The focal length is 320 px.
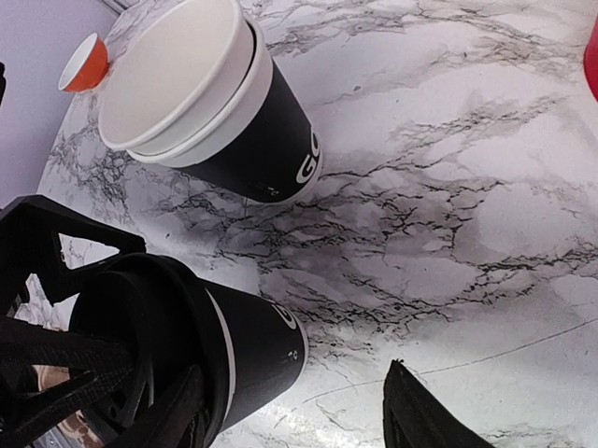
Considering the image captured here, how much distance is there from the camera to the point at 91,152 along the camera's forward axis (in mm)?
396

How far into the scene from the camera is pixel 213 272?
239 mm

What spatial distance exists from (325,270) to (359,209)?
44 mm

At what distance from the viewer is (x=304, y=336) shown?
0.608 ft

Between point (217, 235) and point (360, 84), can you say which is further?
point (217, 235)

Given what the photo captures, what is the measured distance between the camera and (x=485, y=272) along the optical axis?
15.6 cm

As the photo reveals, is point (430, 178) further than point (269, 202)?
No

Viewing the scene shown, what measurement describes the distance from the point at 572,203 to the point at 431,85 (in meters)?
0.12

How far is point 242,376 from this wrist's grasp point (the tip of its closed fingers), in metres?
0.02

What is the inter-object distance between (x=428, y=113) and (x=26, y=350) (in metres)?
0.24

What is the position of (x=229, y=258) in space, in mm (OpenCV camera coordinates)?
(-46, 27, 235)

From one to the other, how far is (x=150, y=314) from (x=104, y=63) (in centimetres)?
53.7

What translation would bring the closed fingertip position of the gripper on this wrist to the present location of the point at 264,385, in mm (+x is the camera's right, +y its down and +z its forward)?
(-13, 19, 33)

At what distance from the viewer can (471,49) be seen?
0.618ft

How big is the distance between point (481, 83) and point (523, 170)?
0.07 metres

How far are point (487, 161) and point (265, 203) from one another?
15.4cm

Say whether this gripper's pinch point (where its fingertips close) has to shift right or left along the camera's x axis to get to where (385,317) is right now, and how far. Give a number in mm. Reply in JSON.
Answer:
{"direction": "right", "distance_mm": 53}

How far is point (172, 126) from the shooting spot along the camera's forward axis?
0.11 metres

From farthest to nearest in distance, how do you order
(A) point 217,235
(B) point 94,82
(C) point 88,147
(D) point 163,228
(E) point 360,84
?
(B) point 94,82 → (C) point 88,147 → (D) point 163,228 → (A) point 217,235 → (E) point 360,84

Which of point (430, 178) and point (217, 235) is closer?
point (430, 178)

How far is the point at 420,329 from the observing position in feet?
0.54

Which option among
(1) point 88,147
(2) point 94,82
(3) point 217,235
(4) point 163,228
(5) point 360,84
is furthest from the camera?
(2) point 94,82

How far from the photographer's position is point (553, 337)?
127 mm

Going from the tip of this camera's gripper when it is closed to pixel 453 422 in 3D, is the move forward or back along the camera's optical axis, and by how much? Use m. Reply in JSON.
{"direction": "back", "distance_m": 0.035}

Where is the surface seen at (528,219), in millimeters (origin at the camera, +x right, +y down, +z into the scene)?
(136, -1, 150)

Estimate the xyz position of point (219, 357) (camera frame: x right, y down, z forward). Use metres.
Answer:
(-0.023, 0.044, 0.096)

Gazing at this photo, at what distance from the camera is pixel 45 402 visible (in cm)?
8.0
